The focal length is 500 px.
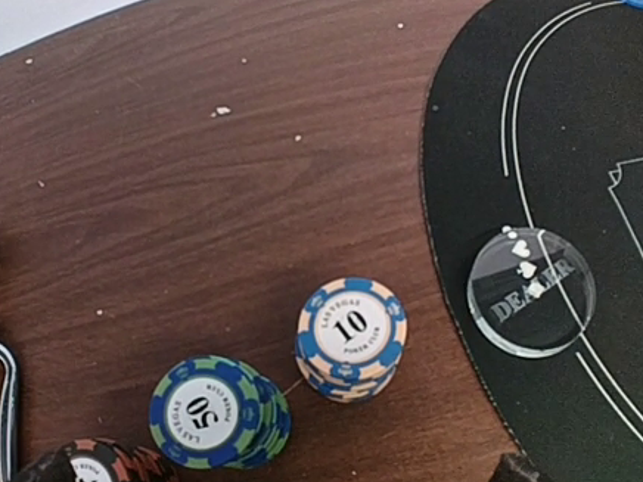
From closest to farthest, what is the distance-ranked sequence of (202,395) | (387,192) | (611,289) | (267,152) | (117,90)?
1. (202,395)
2. (611,289)
3. (387,192)
4. (267,152)
5. (117,90)

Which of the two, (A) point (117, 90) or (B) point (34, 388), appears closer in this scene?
(B) point (34, 388)

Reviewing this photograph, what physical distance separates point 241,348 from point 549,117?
0.215m

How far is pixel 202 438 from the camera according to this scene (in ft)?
0.515

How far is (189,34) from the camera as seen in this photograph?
13.47 inches

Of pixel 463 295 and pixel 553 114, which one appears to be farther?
pixel 553 114

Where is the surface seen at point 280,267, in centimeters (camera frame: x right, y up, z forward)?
(-1.9, -1.3, 23.8)

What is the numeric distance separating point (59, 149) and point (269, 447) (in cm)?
24.1

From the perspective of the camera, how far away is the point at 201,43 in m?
0.334

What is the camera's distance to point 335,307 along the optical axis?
0.609 ft

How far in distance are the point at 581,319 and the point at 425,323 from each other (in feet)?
0.240

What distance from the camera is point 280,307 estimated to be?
0.228 metres

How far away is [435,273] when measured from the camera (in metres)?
0.229

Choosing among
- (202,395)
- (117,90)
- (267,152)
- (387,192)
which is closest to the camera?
(202,395)

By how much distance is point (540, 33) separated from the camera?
1.003 ft

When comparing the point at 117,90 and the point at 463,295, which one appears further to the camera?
the point at 117,90

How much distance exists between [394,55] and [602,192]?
0.155 m

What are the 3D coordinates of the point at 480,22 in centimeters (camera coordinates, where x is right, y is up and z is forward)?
(11.4, 15.1, 31.5)

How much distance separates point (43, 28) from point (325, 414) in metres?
0.410

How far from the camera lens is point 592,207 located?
9.26 inches

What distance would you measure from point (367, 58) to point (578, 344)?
0.213 metres

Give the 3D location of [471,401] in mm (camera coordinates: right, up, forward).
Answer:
(64, -68, 198)

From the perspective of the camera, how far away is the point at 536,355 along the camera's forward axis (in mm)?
199
